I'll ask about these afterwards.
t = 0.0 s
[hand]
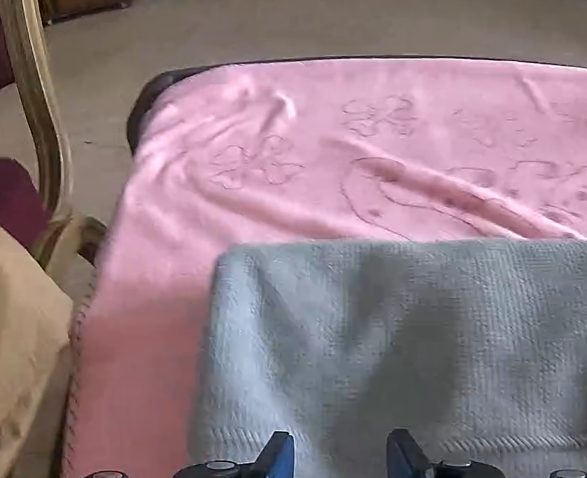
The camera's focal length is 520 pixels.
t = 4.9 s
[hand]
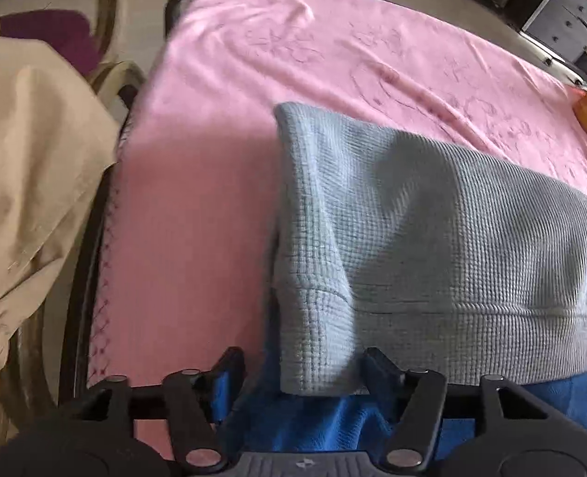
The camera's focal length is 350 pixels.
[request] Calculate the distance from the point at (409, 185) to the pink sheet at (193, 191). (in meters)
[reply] 0.120 meters
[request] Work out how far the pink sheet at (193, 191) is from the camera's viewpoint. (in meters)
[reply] 0.191 meters
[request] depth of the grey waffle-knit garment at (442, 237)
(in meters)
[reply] 0.161 meters
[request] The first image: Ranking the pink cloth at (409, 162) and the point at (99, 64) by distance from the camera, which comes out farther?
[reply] the point at (99, 64)
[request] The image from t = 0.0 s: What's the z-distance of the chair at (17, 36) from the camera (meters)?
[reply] 0.331 meters
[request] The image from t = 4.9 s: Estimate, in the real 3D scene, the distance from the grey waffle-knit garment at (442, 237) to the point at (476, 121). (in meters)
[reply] 0.195 meters
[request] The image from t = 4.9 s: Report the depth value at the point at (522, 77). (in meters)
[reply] 0.375 meters
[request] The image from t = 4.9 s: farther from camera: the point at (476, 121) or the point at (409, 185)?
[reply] the point at (476, 121)
